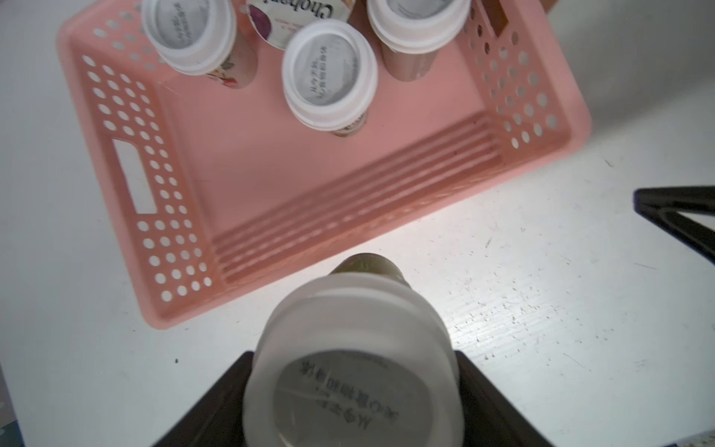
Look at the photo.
camera range to the wider Chobani cup located at <289, 15> (cm) = 20.7
point-to-point distance the wider Chobani cup located at <289, 15>–point <546, 121> (cm) = 21.0
the counter located at <541, 289> depth (cm) = 23.2
point <539, 81> distance from lens (cm) = 16.1
point <539, 81>–the counter located at <541, 289> distance (cm) = 17.0
point <423, 165> camera depth (cm) = 24.6
